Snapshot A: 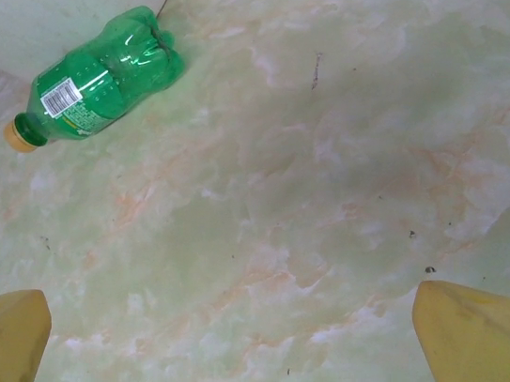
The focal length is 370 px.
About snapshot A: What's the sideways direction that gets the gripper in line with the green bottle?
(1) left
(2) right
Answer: 1
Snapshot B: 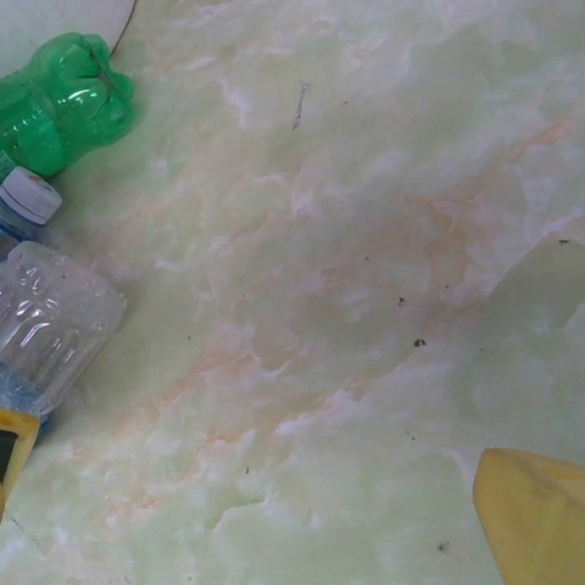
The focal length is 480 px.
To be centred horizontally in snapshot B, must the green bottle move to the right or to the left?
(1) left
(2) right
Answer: 2
